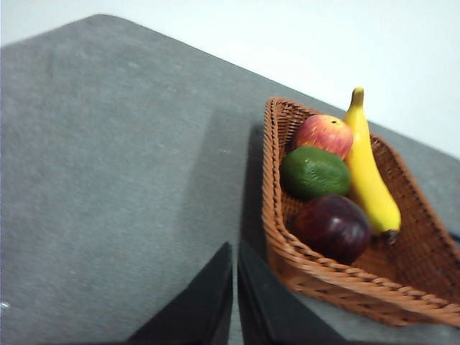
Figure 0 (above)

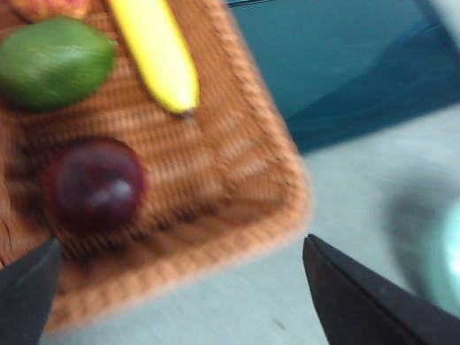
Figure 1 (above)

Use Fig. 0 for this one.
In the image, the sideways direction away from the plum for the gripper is left.
